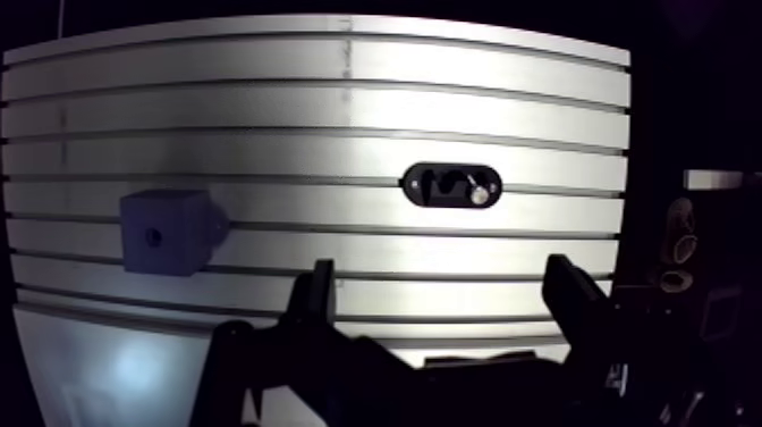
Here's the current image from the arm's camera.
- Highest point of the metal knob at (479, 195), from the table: 48 millimetres
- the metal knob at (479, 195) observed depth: 402 millimetres
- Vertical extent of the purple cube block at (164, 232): 71 millimetres
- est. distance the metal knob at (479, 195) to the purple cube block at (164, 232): 299 millimetres
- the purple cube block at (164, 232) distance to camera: 380 millimetres
